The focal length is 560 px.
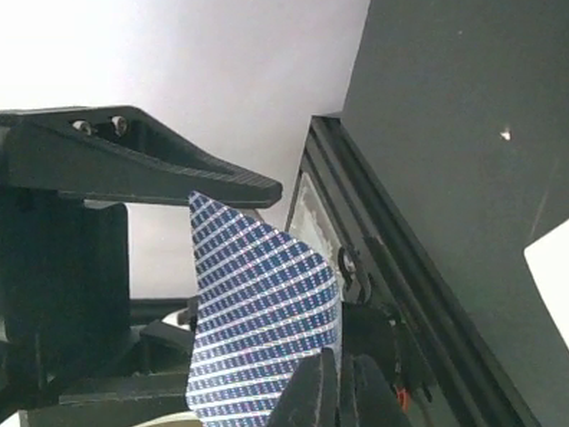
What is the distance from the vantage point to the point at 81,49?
555 mm

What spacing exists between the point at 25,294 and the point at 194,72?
44.5 centimetres

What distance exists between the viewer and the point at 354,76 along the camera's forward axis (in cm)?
54.0

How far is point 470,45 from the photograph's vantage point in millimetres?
352

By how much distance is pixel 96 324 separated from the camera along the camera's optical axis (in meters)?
0.21

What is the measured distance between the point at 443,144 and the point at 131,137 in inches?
9.56

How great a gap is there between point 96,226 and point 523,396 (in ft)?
0.77

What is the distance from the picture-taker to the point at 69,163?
0.17 meters

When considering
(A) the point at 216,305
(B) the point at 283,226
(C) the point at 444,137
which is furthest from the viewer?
(B) the point at 283,226

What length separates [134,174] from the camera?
0.544ft

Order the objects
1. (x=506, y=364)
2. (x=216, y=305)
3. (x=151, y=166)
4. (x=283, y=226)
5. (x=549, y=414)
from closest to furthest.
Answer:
(x=216, y=305)
(x=151, y=166)
(x=549, y=414)
(x=506, y=364)
(x=283, y=226)

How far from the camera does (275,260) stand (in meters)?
0.12

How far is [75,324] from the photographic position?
0.20 m

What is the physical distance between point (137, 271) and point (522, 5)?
564 millimetres

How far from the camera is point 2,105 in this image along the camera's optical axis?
57.4 centimetres

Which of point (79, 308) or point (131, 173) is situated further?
point (79, 308)

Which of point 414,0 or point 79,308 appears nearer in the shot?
point 79,308

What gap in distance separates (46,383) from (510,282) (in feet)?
0.78

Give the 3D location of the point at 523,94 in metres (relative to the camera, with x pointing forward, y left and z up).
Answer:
(0.301, -0.133, 0.066)

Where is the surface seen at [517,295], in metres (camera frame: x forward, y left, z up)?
(0.303, -0.129, -0.045)

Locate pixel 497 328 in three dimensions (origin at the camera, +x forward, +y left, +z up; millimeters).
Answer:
(319, -123, -66)

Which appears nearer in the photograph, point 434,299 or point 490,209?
point 490,209

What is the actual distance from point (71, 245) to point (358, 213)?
346 mm
